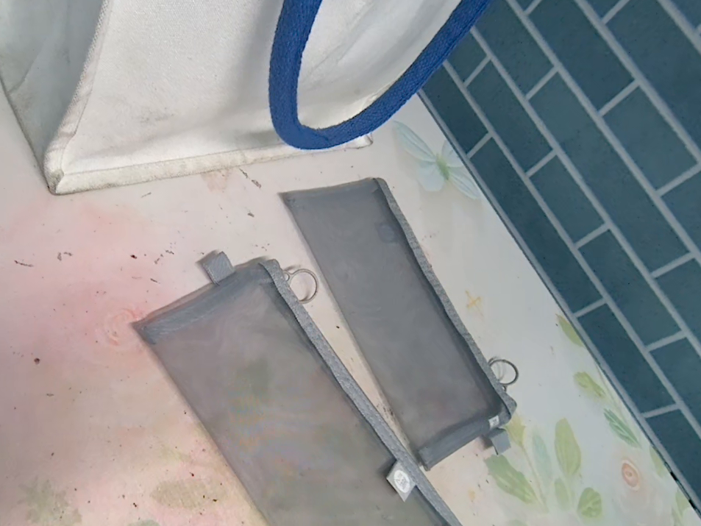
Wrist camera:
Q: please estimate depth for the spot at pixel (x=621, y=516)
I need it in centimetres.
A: 47.5
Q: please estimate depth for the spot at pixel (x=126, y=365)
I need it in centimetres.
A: 26.9
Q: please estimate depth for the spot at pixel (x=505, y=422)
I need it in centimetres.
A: 42.6
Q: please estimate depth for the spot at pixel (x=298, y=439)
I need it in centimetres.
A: 31.1
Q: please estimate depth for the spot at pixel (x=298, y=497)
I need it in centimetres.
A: 29.2
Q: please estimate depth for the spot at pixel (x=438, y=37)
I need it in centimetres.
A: 38.3
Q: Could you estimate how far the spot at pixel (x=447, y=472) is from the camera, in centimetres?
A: 37.4
